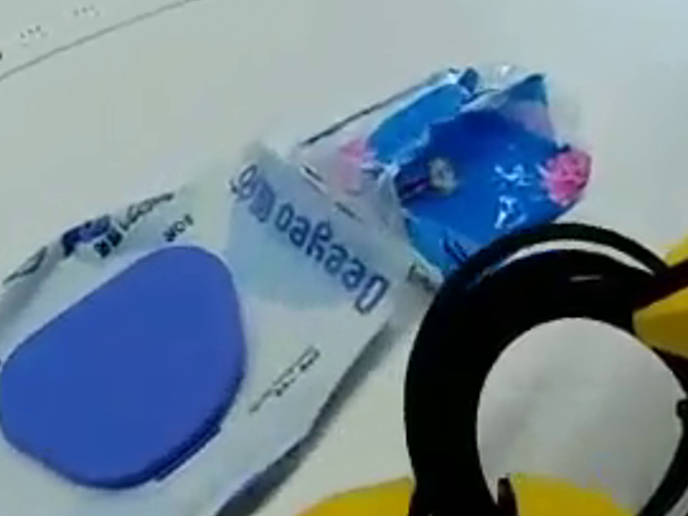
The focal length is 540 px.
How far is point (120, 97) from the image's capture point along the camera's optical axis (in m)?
0.28

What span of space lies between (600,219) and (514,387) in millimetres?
118

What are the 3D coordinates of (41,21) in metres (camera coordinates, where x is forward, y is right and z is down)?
(0.311, -0.226, -0.160)

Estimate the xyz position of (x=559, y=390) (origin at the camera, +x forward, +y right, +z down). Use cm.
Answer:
(20.6, 8.9, 5.6)

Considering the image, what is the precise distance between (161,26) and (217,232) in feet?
0.59

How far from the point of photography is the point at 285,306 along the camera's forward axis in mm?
206

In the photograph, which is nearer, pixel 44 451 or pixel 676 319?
pixel 676 319

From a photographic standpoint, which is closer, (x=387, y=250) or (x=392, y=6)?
(x=387, y=250)

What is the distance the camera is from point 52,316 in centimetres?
19.4

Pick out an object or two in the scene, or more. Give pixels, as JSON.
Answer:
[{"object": "coiled black cable", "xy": [582, 402]}]

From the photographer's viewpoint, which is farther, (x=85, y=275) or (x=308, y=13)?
(x=308, y=13)

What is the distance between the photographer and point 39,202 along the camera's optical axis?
231 mm

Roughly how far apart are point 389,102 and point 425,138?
0.06 m

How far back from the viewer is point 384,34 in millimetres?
336

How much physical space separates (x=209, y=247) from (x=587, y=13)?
39.4cm

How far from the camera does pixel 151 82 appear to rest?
0.28m

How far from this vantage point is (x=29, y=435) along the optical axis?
0.16m

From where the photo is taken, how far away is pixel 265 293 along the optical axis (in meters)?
0.21
